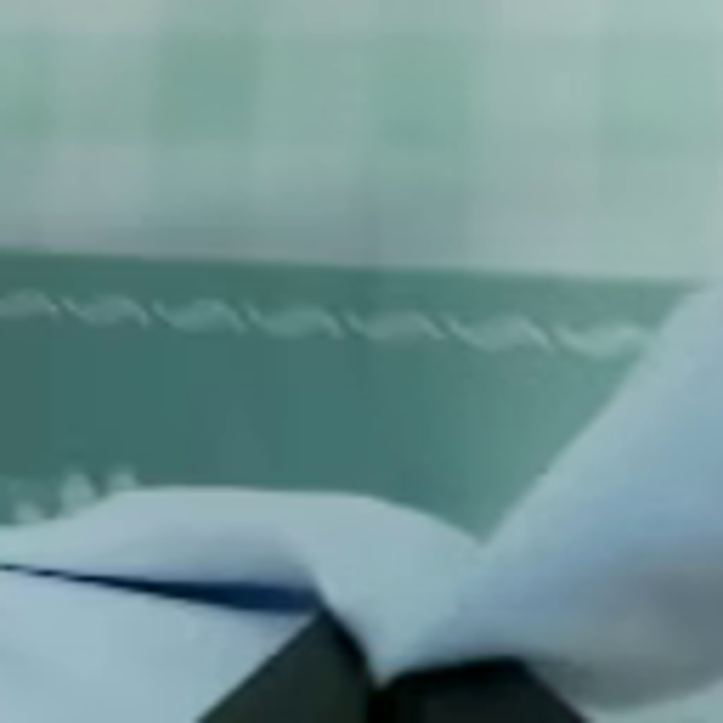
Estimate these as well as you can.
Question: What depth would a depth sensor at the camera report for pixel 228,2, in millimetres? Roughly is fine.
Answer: about 466 millimeters

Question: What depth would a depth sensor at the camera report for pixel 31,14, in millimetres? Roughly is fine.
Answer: about 486 millimeters

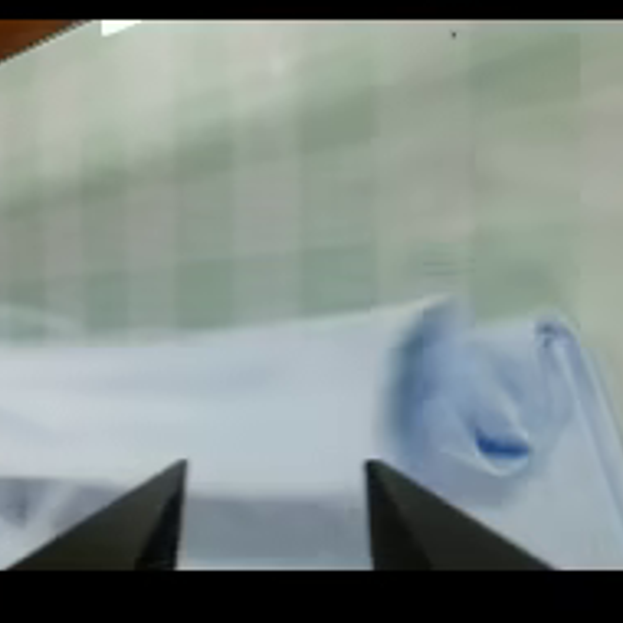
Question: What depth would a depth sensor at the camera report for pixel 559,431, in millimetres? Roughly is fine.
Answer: about 252 millimeters

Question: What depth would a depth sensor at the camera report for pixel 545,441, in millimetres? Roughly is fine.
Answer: about 255 millimeters

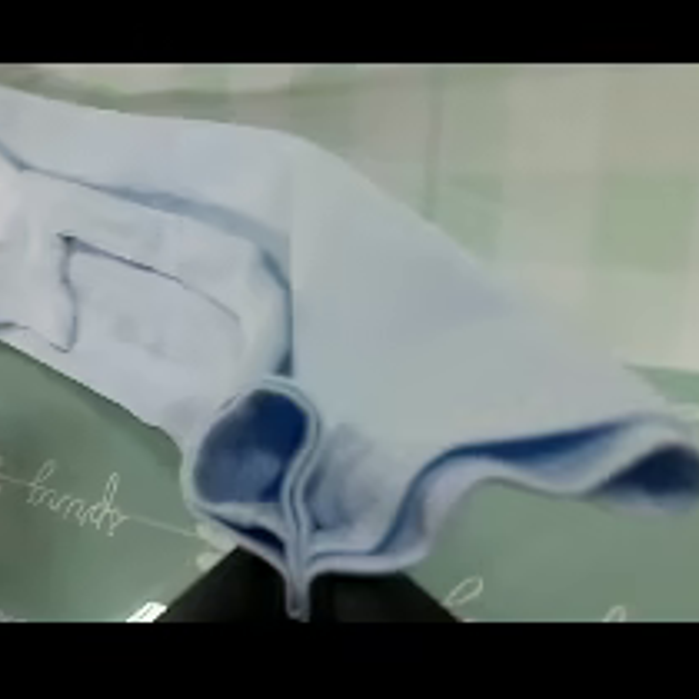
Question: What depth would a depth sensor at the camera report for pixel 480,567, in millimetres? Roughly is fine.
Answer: about 370 millimeters

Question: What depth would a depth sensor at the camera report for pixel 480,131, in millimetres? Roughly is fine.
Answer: about 350 millimeters

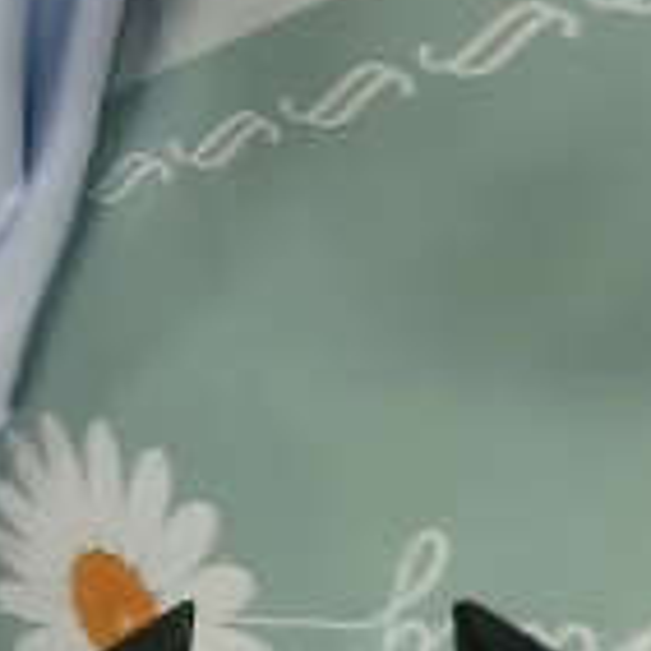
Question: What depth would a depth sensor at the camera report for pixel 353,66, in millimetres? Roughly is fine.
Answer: about 222 millimeters

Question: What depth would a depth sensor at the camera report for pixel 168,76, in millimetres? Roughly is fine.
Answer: about 253 millimeters

